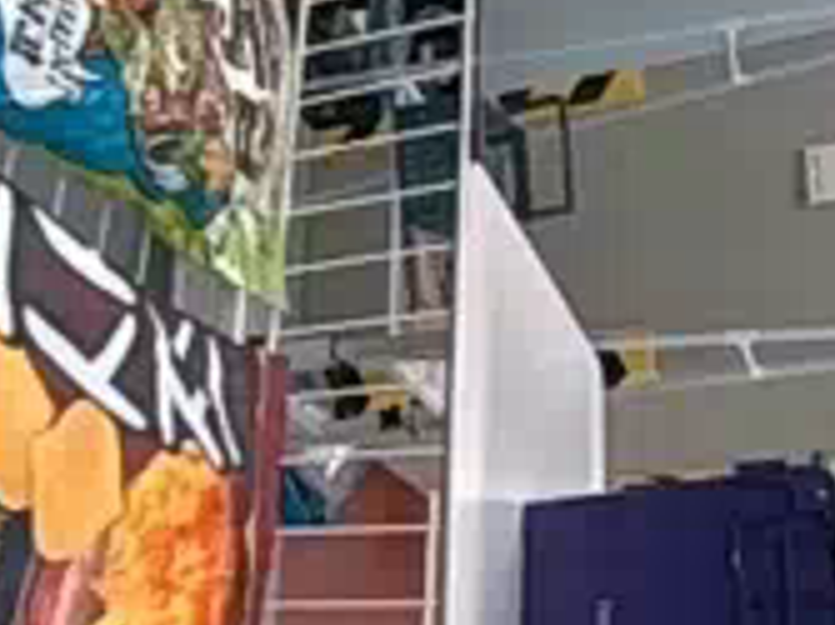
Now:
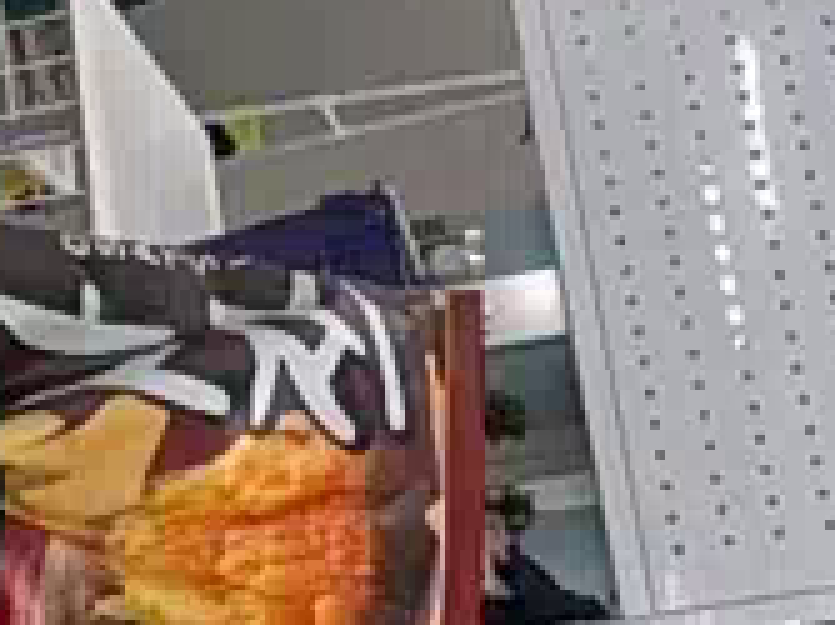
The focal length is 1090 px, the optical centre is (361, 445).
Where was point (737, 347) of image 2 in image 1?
out of view
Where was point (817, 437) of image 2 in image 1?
out of view
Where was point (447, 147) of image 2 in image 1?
out of view
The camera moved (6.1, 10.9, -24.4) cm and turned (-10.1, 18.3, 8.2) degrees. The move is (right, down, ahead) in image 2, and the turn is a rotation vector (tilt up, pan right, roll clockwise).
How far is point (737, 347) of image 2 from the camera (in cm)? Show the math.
Same point in image 1: out of view, so can't triangulate
Estimated depth ≈ 54.0 cm
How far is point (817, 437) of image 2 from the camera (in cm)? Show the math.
Same point in image 1: out of view, so can't triangulate
Estimated depth ≈ 52.7 cm
